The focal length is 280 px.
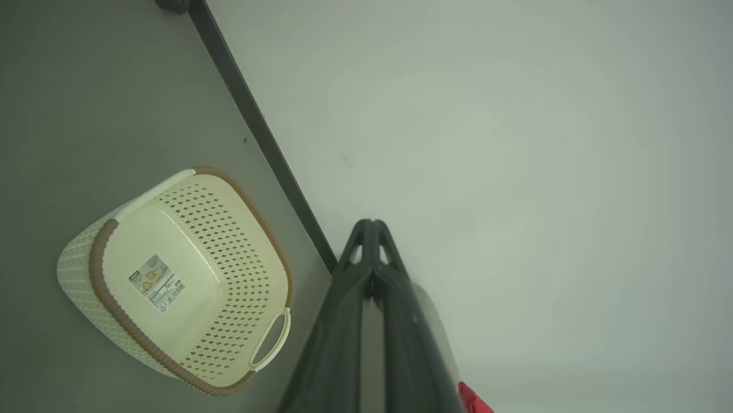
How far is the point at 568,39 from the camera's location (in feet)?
1.489

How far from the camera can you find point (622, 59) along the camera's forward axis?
45.1 centimetres

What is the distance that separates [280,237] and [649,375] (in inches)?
48.44

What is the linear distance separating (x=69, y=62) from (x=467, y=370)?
4.218ft

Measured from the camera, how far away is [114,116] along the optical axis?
410 mm

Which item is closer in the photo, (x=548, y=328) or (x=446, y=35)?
(x=446, y=35)

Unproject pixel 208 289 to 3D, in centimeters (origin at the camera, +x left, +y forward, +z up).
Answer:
(29.8, 50.7, -13.3)

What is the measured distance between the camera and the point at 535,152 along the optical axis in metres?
0.564

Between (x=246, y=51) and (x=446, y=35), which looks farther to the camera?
(x=246, y=51)

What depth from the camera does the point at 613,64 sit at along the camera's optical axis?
458 millimetres

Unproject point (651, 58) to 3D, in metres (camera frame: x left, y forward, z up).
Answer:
(-0.482, 0.439, 0.274)

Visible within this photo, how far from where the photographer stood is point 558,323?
2.620ft

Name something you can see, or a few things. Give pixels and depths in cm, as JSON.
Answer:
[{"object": "basket", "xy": [172, 280], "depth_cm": 44.9}]

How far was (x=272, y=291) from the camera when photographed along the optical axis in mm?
506

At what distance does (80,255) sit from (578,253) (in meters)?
0.907

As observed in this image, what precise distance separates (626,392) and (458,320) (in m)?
0.674

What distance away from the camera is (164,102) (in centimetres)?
49.3

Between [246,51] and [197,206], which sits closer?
[197,206]
